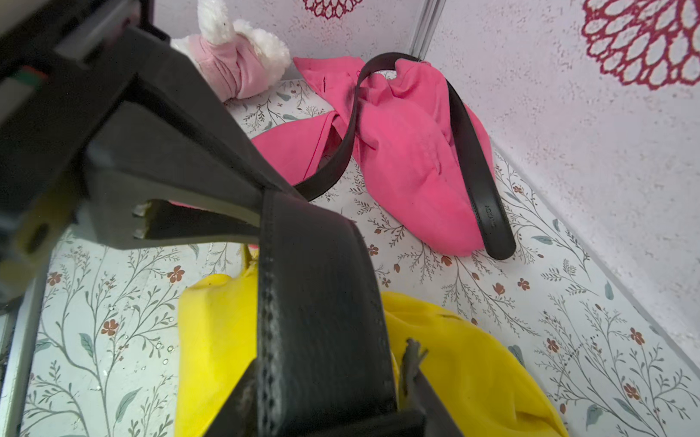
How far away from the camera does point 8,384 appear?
256 millimetres

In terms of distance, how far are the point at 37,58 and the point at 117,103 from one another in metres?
0.019

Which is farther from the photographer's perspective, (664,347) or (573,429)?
(664,347)

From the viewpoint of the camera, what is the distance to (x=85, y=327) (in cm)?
29.2

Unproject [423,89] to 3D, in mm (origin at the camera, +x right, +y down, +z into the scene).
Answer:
(131, -218, 526)

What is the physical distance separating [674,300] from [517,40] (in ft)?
1.461

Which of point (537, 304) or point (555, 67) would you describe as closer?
point (537, 304)

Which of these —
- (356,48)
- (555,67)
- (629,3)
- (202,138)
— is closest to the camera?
(202,138)

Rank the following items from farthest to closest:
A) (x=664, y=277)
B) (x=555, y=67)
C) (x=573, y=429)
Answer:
(x=555, y=67), (x=664, y=277), (x=573, y=429)

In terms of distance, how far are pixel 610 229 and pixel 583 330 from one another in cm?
17.9

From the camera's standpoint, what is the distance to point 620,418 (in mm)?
340

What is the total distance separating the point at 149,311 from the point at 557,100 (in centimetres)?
66.2

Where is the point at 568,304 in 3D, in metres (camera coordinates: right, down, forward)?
(0.295, 0.108, 0.411)

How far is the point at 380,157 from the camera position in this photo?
40.8 centimetres

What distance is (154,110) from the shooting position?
0.291ft

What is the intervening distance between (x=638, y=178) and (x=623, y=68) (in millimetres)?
144

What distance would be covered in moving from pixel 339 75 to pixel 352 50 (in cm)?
19.8

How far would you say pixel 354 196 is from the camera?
1.481ft

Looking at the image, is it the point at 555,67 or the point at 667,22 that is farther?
the point at 555,67

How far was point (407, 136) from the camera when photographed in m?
0.424

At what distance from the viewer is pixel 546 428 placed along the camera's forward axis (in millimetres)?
278

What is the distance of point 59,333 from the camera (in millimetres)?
285

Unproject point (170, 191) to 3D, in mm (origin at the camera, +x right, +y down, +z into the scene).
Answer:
(-53, -8, 82)
